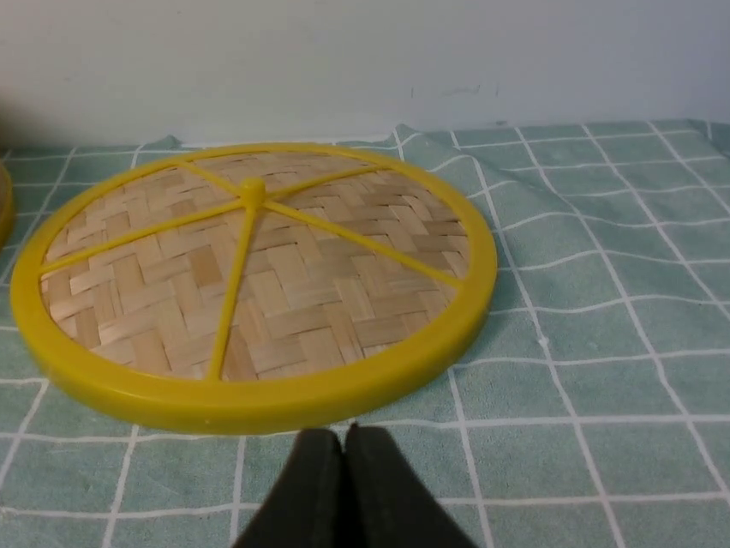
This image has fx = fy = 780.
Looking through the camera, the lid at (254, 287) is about 0.369m away.
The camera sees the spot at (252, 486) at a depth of 0.305m.
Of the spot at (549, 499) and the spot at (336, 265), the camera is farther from the spot at (336, 265).
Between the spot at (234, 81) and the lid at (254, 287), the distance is 0.233m.
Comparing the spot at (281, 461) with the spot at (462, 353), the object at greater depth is the spot at (462, 353).
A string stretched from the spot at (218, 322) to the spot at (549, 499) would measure 0.161m.
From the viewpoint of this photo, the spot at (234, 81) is 0.548m away.
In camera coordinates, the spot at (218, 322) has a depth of 0.354m.
